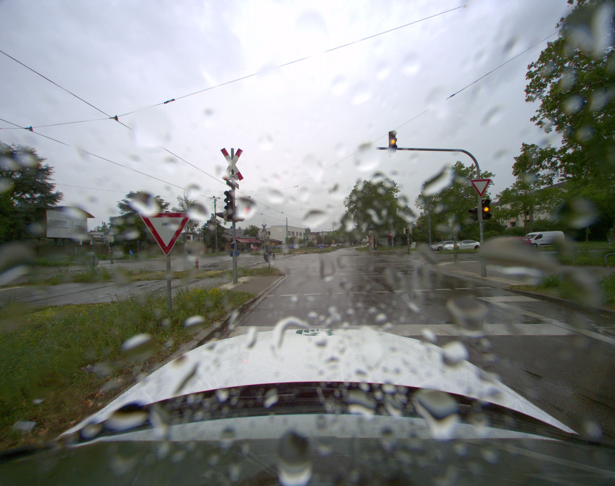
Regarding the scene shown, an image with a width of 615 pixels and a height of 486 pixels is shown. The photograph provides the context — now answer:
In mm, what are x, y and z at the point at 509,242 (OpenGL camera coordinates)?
(25635, -66, -29874)

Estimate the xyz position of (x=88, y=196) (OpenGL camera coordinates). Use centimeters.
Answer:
(-341, 69, -351)

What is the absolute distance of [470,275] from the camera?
9.67 m

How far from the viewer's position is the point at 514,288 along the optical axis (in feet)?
22.8

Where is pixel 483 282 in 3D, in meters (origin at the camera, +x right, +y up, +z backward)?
(6.13, -1.46, -8.21)

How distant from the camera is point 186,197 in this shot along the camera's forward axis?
4773cm

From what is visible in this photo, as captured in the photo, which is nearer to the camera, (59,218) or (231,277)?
(231,277)

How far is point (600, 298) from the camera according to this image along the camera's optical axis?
5.06 meters

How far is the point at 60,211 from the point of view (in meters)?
41.8

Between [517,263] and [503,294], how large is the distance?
330 inches

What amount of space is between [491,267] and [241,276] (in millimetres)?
12130

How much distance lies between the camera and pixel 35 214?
36.9 meters

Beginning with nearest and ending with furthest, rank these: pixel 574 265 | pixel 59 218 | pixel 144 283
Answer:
pixel 144 283
pixel 574 265
pixel 59 218

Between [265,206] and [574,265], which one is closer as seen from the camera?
[265,206]

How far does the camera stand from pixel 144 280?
10.5m

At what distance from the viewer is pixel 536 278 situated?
705 centimetres

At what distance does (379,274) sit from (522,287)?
5.03 m

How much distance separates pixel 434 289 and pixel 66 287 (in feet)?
45.8

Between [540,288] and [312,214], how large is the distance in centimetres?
3071

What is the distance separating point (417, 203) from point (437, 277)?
35.3m

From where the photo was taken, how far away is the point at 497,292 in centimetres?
658

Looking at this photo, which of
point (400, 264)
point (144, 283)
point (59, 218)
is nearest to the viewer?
point (144, 283)

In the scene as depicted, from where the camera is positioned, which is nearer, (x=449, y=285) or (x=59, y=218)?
(x=449, y=285)
